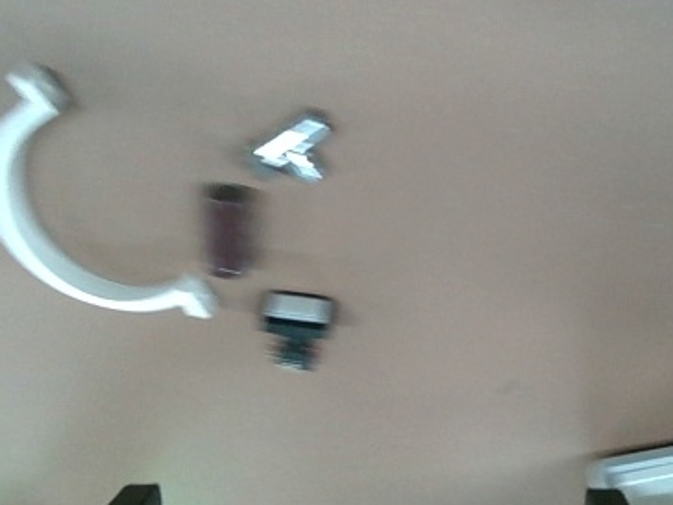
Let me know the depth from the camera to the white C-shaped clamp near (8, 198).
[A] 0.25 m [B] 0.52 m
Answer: [B] 0.52 m
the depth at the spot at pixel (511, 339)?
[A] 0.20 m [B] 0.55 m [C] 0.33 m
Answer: [B] 0.55 m
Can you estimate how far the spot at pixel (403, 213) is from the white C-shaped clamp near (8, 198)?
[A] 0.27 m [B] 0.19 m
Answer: [A] 0.27 m
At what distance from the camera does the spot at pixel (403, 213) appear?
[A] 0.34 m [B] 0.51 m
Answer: [B] 0.51 m
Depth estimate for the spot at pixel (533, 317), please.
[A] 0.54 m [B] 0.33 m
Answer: [A] 0.54 m
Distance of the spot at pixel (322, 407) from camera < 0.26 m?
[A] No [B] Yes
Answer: [A] No
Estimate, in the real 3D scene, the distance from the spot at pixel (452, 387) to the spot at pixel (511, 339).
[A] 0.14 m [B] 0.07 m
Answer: [B] 0.07 m
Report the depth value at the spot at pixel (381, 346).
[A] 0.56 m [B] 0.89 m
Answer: [A] 0.56 m
